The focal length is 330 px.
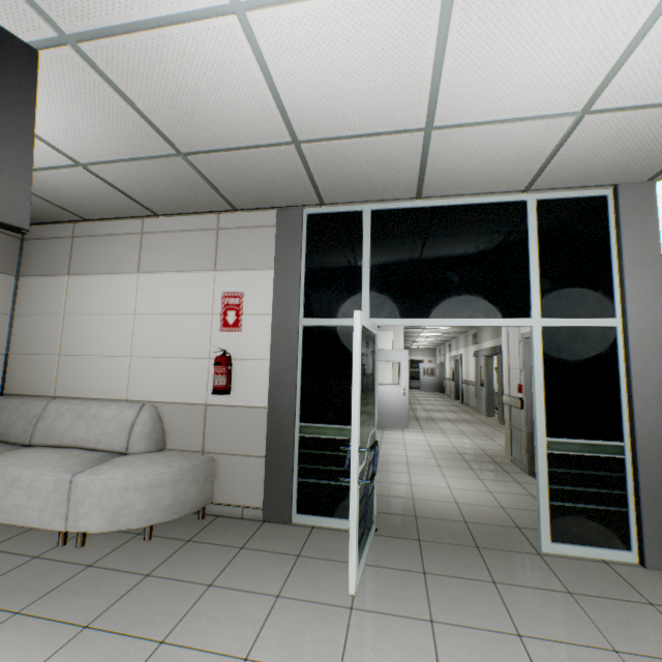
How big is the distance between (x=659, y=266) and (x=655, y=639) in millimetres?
2745

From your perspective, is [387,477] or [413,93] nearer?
[413,93]

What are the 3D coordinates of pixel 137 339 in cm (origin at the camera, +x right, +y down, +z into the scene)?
(-226, 10, 387)

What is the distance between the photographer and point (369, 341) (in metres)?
3.04

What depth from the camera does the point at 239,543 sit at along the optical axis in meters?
2.89

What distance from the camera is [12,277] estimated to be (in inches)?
166

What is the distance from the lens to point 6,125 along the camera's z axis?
129 centimetres

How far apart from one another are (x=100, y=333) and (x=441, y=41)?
430 cm

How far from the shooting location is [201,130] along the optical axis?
2.49m

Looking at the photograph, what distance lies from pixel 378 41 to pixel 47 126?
8.17 feet

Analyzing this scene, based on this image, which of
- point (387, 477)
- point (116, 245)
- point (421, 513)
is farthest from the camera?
point (387, 477)

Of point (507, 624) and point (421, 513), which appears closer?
point (507, 624)

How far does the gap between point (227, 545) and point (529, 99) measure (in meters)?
4.04

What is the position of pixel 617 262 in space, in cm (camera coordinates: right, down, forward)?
(262, -63, 304)

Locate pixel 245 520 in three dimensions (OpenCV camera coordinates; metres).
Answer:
(-0.86, 1.90, 3.32)

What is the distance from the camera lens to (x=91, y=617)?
202 cm

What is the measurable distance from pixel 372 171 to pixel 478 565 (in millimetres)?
3413

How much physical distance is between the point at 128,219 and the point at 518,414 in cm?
639

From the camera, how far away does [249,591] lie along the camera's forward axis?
2.29 m

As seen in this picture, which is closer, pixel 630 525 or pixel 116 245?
pixel 630 525

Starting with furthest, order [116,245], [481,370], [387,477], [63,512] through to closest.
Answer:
[481,370] > [387,477] > [116,245] > [63,512]

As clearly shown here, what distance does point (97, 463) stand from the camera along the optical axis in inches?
120

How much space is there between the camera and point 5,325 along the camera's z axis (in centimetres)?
414
